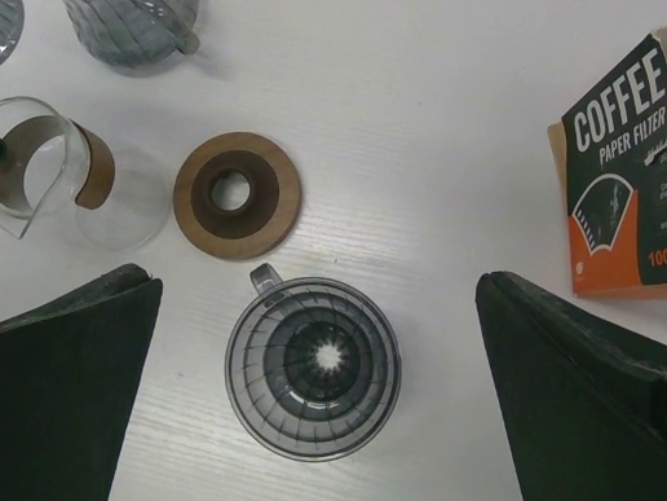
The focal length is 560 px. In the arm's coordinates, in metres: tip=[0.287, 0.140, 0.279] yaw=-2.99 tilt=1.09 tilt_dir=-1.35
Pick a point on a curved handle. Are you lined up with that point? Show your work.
Curved handle: pixel (167, 20)
Where the gripper would land, going straight down: (364, 301)
Offset right in the image ≈ -0.146 m
Offset up in the image ≈ 0.205 m
Image right, in the arm's axes = (cos(yaw), sin(yaw)) = (cos(-2.99), sin(-2.99)) = (-0.989, -0.151)
Image up, in the arm's axes = (-sin(yaw), cos(yaw)) = (0.151, -0.989)
Move = offset right × image right + offset up × image up = -0.146 × (-0.989, -0.151) + 0.205 × (0.151, -0.989) = (0.175, -0.181) m
Target = tip + move = (0.287, 0.140) + (0.175, -0.181) = (0.462, -0.041) m
Length of the move = √(0.175² + (-0.181)²) = 0.252 m
Lined up (within 0.02 m)? 0.252 ≥ 0.02, so no
